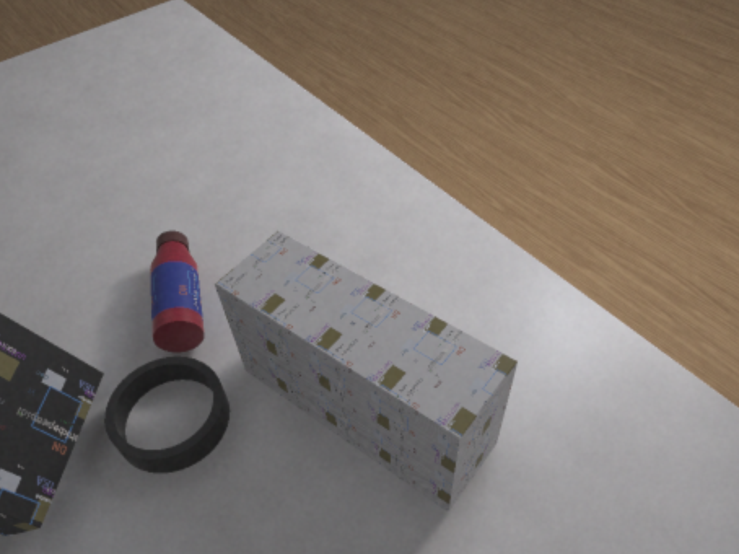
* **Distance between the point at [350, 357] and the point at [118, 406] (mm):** 210 mm
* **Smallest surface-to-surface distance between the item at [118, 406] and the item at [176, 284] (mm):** 20 mm
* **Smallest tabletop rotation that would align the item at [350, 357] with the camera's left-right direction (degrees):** 38°
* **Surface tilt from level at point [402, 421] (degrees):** 90°
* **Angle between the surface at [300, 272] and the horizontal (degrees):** 0°
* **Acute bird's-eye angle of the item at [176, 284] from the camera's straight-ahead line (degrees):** 11°
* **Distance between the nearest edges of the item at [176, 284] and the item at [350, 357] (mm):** 44 mm
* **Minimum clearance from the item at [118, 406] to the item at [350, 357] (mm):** 24 mm
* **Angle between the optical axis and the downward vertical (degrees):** 42°
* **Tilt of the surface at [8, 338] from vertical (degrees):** 33°
